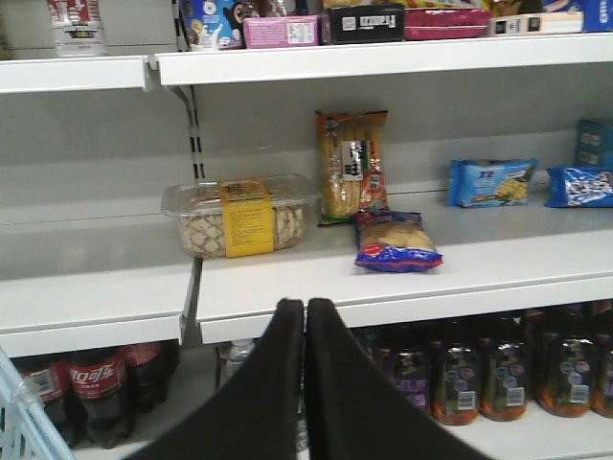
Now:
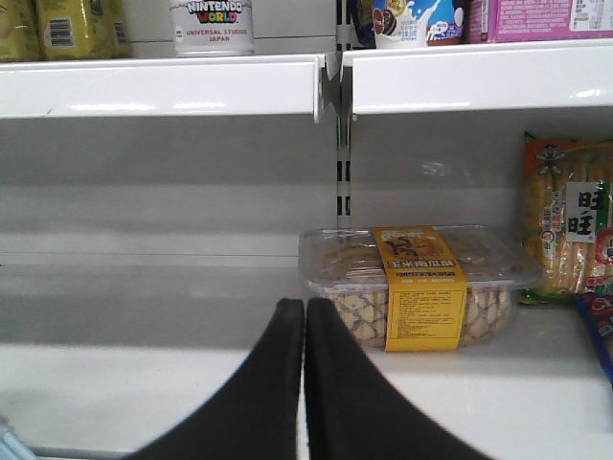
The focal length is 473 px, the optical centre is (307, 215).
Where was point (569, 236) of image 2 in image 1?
[346, 177]
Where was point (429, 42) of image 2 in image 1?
[220, 49]
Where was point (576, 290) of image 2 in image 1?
[353, 211]
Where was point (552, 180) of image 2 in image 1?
[333, 141]
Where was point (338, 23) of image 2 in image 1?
[177, 35]
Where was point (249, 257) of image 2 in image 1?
[127, 218]
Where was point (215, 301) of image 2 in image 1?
[101, 248]
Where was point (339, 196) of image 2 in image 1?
[195, 164]
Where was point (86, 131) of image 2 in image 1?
out of view
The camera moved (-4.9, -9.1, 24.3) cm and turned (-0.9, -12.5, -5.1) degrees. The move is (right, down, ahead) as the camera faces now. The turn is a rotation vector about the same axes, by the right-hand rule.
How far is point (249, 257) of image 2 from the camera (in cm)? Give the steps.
Match in image 1: (127, 218)
Lens distortion: small
With the camera's turn undone = (127, 218) rotated by (0.9, 12.5, 5.1) degrees = (238, 200)
Parallax in y = 200 − 257 = -57 px
Pixels from centre = 200 − 215 = -15 px
Depth = (focal length × move down − pixels from centre × move ahead) ÷ parallax = (473 × (-9.1) − (-15) × 24.3) ÷ (-57) = (-4304.3 − (-364.5)) ÷ (-57) = -3939.8 ÷ (-57) = 69.1 cm
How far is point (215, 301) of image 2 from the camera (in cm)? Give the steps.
Match in image 1: (101, 248)
Lens distortion: small
With the camera's turn undone = (101, 248) rotated by (0.9, 12.5, 5.1) degrees = (213, 226)
Parallax in y = 226 − 301 = -75 px
Pixels from centre = 226 − 215 = 11 px
Depth = (focal length × move down − pixels from centre × move ahead) ÷ parallax = (473 × (-9.1) − 11 × 24.3) ÷ (-75) = (-4304.3 − 267.3) ÷ (-75) = -4571.6 ÷ (-75) = 61.0 cm
